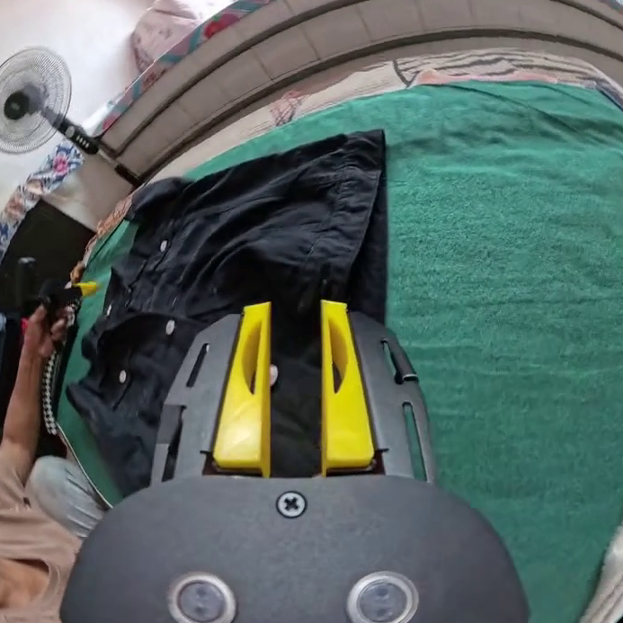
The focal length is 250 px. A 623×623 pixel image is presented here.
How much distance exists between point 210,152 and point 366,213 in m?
0.527

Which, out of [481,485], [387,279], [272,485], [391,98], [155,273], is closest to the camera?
[272,485]

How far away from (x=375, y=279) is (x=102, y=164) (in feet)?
5.353

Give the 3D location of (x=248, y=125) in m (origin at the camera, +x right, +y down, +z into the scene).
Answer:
(-0.145, -0.446, 0.497)

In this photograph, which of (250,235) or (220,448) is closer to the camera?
(220,448)

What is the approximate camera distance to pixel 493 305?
0.161 m

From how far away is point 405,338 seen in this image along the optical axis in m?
0.181

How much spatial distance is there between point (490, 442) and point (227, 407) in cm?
16.6

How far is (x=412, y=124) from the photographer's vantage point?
252 millimetres

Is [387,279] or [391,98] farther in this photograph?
[391,98]

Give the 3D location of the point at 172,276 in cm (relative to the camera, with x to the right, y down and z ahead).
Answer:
(-21.4, -5.5, 35.0)

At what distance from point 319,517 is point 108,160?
1440 millimetres

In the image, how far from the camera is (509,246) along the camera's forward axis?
6.57 inches

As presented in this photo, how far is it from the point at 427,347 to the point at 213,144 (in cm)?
69.6

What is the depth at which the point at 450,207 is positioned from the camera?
0.661 feet

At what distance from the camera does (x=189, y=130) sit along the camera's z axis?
3.115 feet

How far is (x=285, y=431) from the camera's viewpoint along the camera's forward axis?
0.189m

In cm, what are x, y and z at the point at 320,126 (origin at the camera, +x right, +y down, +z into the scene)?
(1.7, -27.7, 32.1)

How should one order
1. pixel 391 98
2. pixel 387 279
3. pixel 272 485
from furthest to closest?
pixel 391 98 > pixel 387 279 > pixel 272 485

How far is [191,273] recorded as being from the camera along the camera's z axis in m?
0.327

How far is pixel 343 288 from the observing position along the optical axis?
0.192 meters

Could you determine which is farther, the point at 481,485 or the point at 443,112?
the point at 443,112

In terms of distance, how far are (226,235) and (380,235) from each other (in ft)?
0.664
